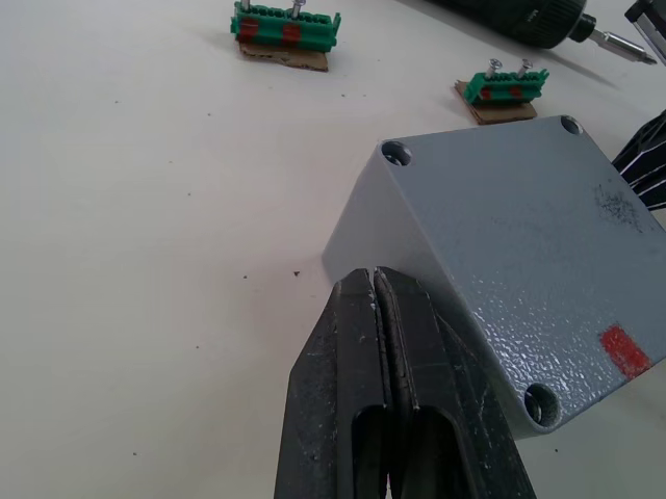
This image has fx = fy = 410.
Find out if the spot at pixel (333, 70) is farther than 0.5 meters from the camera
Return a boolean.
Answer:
False
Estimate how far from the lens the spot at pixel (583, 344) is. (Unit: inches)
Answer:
~3.3 inches.
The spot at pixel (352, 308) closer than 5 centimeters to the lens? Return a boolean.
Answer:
False
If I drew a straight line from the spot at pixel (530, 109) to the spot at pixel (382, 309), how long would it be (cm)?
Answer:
~18.7 centimeters.
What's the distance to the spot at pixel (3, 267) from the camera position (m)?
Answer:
~0.108 meters.
